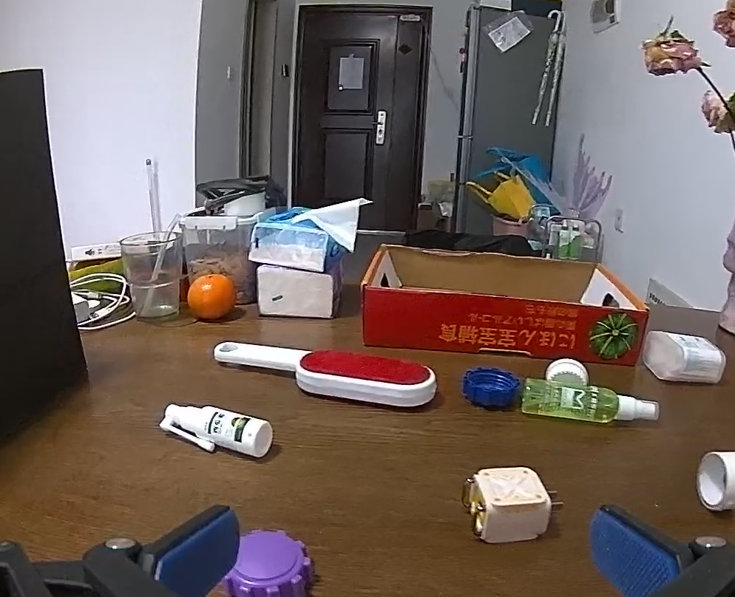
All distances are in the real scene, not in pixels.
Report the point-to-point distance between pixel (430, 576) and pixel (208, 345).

about 1.3 feet

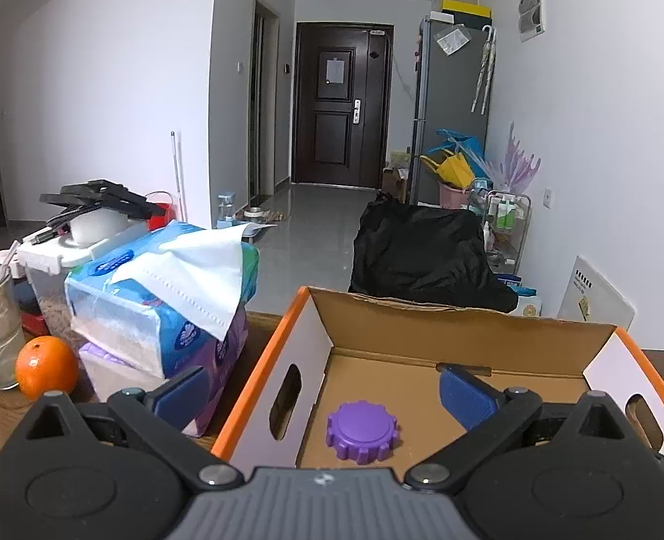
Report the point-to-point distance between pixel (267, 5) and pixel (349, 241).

about 8.1 feet

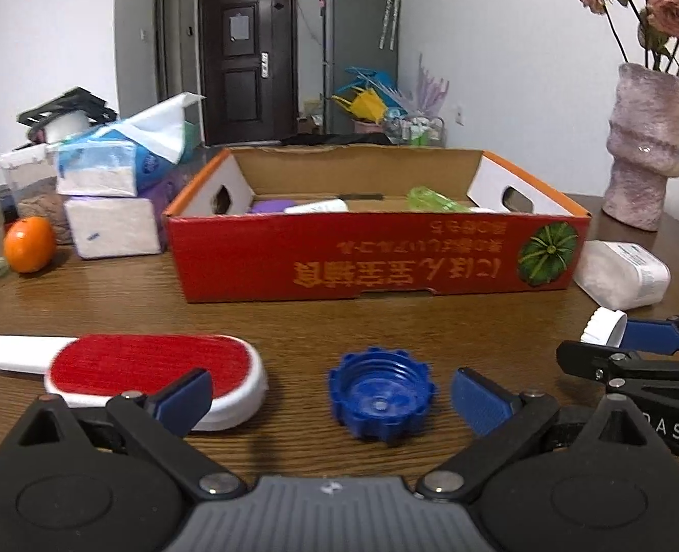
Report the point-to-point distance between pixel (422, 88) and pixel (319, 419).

about 7.7 feet

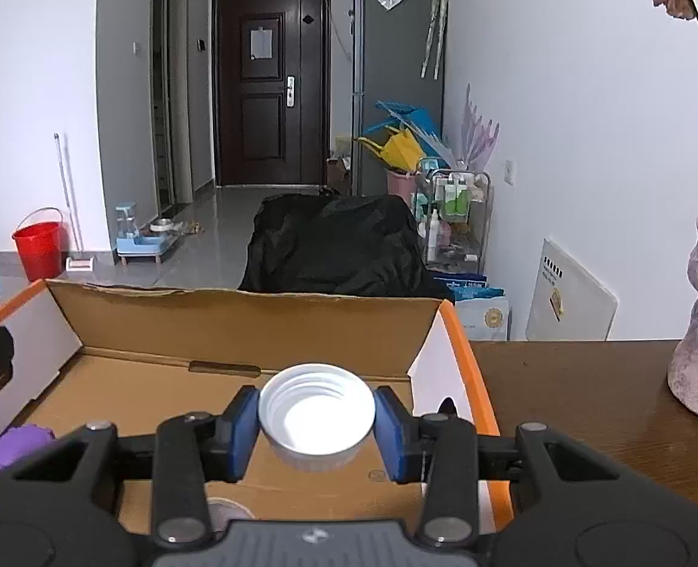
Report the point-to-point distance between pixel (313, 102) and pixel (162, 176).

about 5.6 feet

